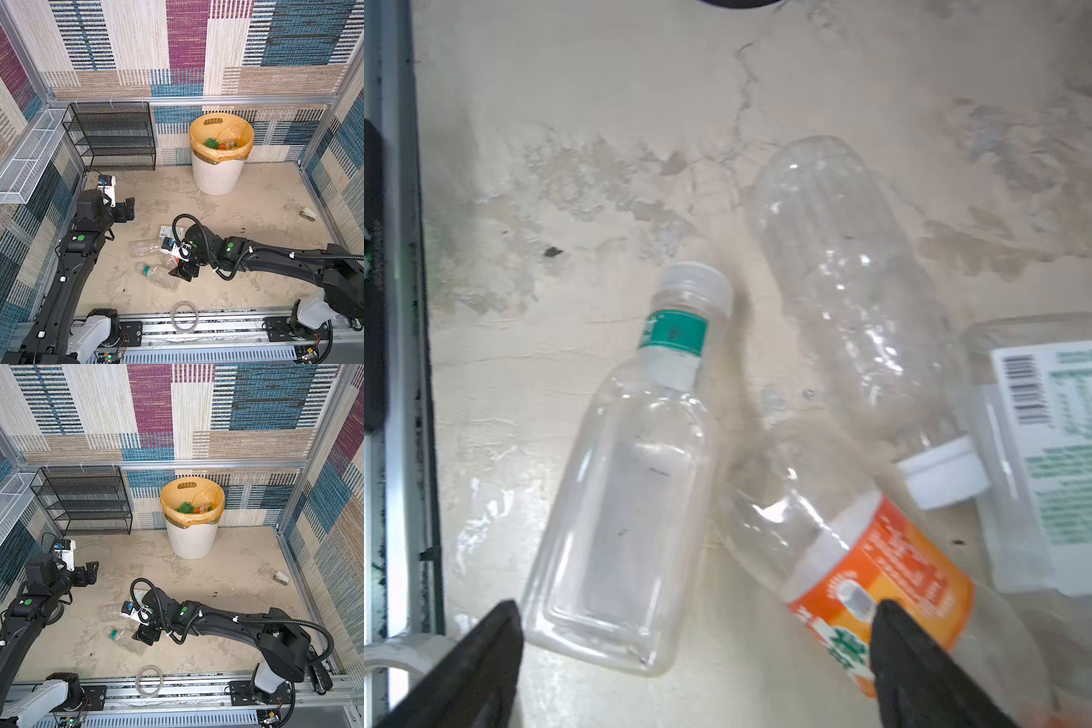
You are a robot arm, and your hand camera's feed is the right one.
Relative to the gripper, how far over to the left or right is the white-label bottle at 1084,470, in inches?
Right: 6.1 inches

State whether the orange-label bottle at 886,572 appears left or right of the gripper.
Right

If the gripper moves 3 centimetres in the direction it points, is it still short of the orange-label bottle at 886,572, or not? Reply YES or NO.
YES

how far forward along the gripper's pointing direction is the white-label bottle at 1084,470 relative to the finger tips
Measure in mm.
Approximately 80 millimetres

